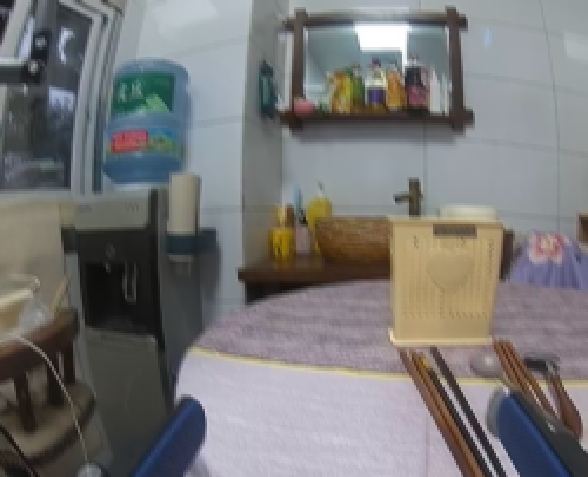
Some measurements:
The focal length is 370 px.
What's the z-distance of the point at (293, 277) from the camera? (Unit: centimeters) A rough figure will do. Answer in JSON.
{"estimate_cm": 106}
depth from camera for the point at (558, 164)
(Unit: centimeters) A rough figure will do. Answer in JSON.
{"estimate_cm": 121}
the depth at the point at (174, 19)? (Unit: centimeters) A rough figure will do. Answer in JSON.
{"estimate_cm": 119}
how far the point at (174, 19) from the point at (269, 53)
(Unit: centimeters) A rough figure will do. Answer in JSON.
{"estimate_cm": 42}
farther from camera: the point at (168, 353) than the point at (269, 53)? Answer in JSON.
{"estimate": false}
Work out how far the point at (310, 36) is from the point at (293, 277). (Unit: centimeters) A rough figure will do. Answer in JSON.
{"estimate_cm": 111}
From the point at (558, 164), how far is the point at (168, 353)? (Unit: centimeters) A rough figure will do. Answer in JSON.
{"estimate_cm": 163}
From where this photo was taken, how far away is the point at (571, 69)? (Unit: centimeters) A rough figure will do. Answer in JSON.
{"estimate_cm": 115}
